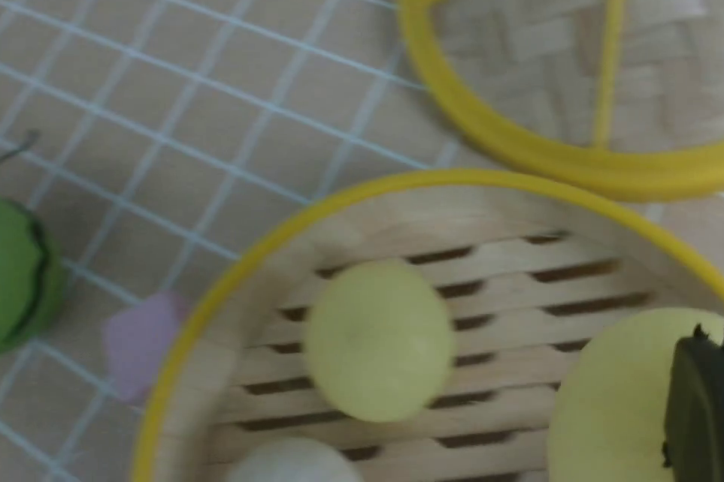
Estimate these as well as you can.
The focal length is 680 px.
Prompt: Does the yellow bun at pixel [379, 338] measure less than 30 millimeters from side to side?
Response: no

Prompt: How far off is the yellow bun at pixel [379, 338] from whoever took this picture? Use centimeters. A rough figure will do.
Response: Approximately 23 centimeters.

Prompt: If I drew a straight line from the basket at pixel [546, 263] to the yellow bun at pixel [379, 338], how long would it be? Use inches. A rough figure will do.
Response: About 3 inches, straight-line.

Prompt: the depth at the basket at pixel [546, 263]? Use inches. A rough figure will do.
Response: The camera is 11 inches from the basket at pixel [546, 263].

